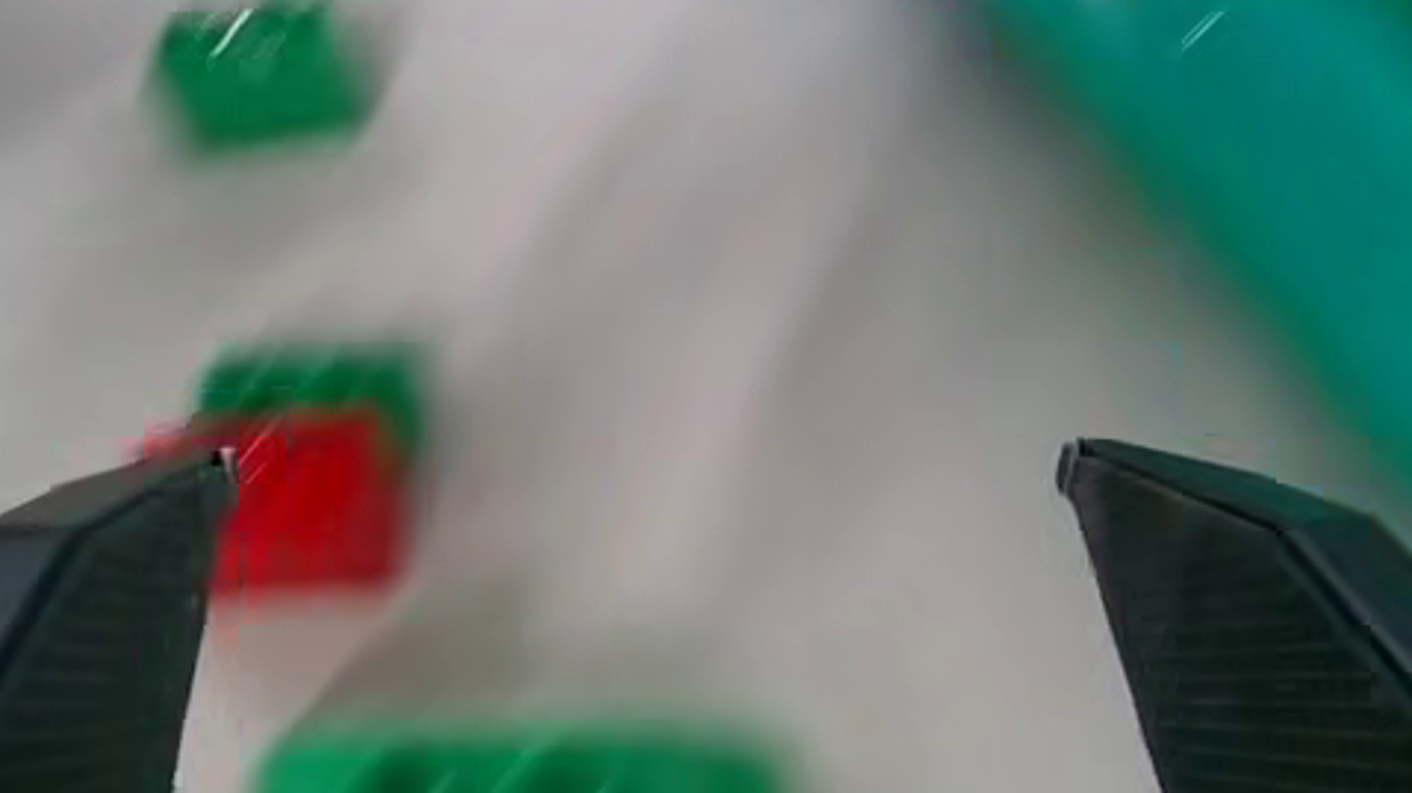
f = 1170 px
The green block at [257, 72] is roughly 3.1 cm across.
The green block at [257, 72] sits 19.2 cm from the camera.
